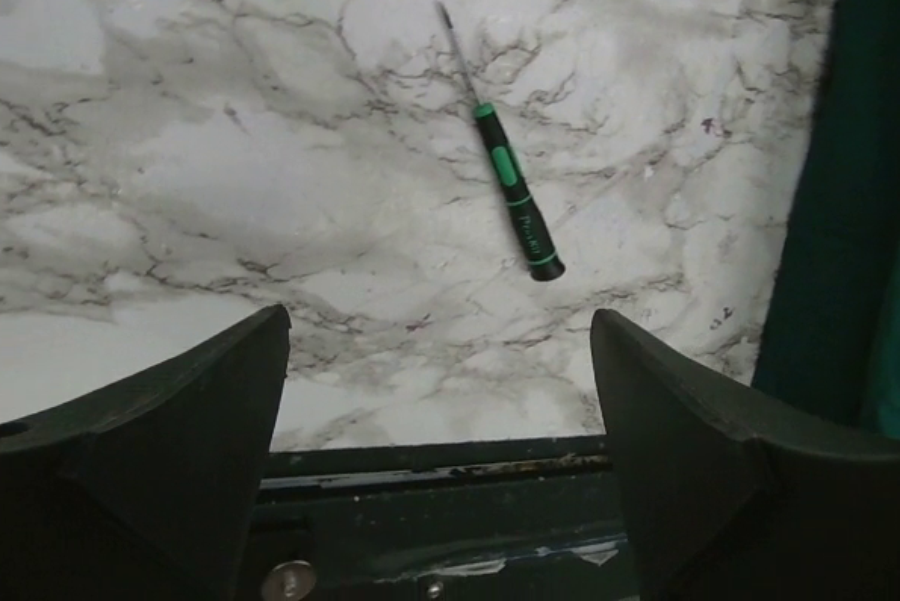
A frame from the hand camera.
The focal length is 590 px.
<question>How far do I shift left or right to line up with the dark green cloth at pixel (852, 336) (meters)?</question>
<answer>0.253 m right</answer>
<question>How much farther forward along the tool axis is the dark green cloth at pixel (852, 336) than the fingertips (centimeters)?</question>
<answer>about 11.4 cm</answer>
